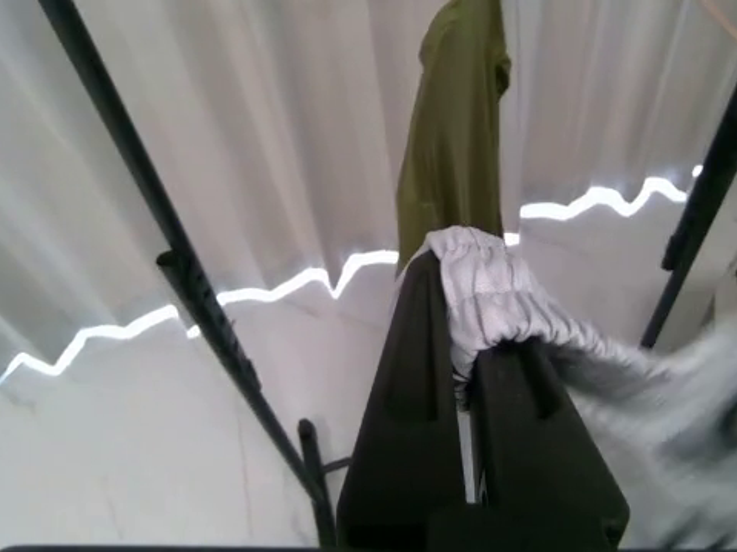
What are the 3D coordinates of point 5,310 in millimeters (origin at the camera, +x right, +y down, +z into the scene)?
(-875, 84, 1277)

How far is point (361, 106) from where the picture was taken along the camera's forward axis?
1.186 m

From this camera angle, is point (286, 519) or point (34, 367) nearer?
point (286, 519)

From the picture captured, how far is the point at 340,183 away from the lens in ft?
4.338

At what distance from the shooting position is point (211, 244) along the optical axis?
1.353 metres

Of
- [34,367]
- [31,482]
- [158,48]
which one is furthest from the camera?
[34,367]

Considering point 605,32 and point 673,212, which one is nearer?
point 605,32

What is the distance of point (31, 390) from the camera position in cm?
136.1

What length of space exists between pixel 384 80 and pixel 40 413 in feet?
3.867

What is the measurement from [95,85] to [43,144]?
77.9cm

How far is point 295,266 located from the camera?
57.96 inches

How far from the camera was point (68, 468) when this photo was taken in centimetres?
119.6

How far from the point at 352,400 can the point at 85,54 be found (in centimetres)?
96.1

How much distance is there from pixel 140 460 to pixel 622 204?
1562 mm

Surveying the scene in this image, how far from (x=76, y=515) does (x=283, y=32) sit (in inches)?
43.87

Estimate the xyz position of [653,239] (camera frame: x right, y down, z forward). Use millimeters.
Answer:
(877, -111, 1470)

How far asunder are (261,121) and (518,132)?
66.0 cm

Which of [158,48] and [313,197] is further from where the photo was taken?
[313,197]

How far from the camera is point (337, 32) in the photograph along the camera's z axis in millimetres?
1067

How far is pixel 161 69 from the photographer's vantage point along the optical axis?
103.2 centimetres

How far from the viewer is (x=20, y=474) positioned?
120.0cm

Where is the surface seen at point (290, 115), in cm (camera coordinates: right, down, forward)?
(-17.3, -36.7, 116.1)

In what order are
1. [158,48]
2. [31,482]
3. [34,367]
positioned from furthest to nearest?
1. [34,367]
2. [31,482]
3. [158,48]
